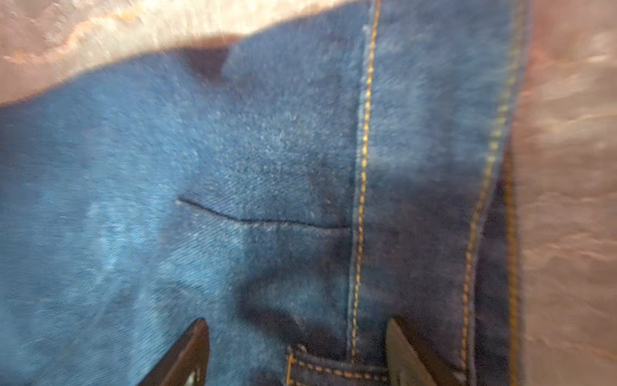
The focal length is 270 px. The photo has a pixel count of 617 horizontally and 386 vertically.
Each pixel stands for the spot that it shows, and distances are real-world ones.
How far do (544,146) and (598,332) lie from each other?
59 mm

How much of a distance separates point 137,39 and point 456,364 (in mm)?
234

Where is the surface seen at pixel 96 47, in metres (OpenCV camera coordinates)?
(-0.153, -0.098, 0.182)

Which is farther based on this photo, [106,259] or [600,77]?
[106,259]

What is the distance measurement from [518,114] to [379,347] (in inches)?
3.83

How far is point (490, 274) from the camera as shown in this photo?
10.4 cm

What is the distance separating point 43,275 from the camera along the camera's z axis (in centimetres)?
16.1

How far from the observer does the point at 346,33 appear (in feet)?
0.379

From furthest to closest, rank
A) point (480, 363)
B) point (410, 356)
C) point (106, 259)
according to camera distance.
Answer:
1. point (106, 259)
2. point (480, 363)
3. point (410, 356)

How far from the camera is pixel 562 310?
98 mm

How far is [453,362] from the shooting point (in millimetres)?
101

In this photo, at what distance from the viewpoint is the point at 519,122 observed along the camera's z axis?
103 mm

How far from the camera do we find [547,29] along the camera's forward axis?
10.1 centimetres

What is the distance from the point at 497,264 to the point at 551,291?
0.057ft

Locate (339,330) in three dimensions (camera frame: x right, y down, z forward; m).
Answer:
(0.013, 0.053, 0.116)

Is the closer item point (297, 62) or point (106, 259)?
point (297, 62)

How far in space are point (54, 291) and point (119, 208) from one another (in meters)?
0.069

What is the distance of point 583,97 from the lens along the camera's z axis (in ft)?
0.321

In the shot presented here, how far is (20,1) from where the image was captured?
0.222 metres

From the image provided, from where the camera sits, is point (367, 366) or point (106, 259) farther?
point (106, 259)

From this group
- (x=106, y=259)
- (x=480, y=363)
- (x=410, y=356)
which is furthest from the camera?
(x=106, y=259)

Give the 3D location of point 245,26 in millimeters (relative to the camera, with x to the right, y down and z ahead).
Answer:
(-34, -83, 140)

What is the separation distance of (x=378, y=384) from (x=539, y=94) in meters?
0.116
